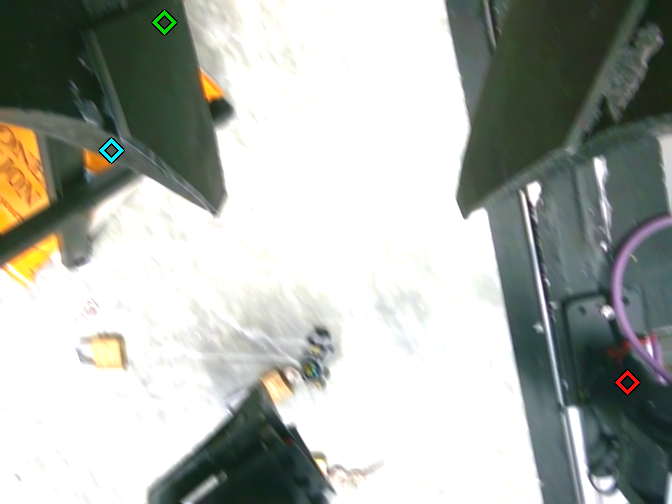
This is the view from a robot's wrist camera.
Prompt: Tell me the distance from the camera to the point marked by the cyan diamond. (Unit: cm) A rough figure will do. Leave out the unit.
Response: 9

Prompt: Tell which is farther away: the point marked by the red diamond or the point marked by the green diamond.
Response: point marked by the red diamond

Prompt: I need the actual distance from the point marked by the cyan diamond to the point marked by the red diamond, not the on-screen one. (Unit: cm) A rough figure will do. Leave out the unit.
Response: 45

